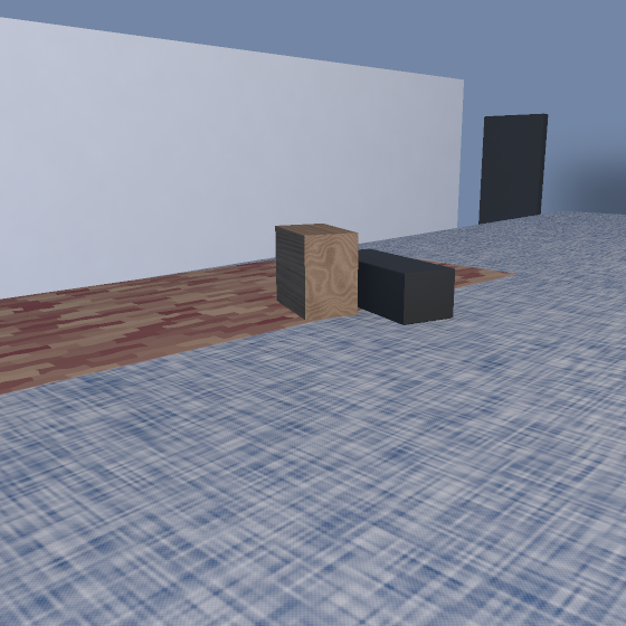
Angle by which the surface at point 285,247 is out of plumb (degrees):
0
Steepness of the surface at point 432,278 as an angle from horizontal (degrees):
90
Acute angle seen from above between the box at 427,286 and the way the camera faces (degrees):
27
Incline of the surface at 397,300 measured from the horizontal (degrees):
90
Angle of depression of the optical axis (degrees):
14
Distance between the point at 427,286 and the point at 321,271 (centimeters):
8.5
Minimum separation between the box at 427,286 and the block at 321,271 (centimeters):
0.5
